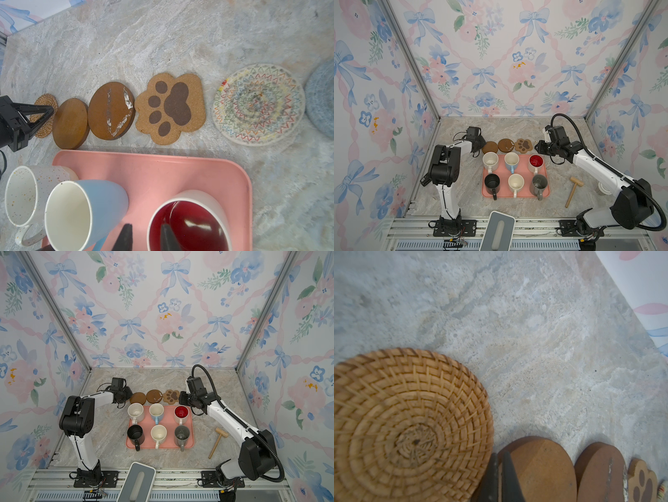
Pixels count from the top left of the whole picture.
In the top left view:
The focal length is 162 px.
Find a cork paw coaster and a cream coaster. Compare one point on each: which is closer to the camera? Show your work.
Cork paw coaster: at (171, 107), depth ≈ 27.7 cm
Cream coaster: at (258, 104), depth ≈ 22.1 cm
Compare the depths: 22.1 < 27.7
Answer: cream coaster
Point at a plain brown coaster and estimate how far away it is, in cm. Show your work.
Position in the image: (70, 124)
Opposite edges: (71, 98), (71, 149)
Apparent span = 149 − 98 = 51 px
True span ≈ 11.0 cm
Distance = focal length × true span / apparent span = 162 × 11.0 / 51 = 34.9 cm
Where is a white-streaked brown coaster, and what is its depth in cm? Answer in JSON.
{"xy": [110, 110], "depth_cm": 32.4}
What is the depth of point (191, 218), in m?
0.231
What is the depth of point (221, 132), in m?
0.236
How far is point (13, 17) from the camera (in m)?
0.513
